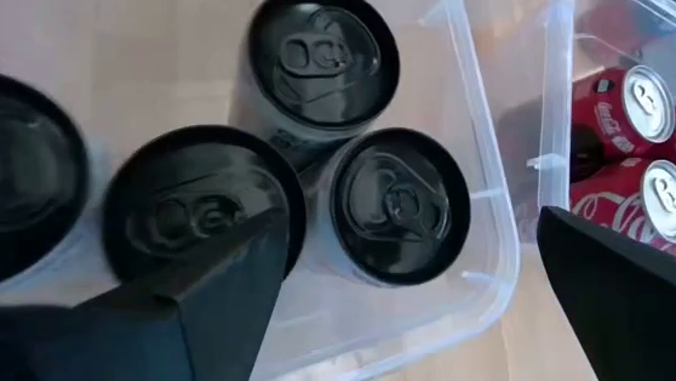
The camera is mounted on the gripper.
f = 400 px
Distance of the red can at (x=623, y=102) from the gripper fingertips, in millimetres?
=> 218
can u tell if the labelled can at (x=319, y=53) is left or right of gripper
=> left
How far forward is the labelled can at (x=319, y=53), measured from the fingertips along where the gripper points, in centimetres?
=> 5
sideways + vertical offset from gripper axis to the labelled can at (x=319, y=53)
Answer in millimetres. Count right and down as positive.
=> [-32, -43]
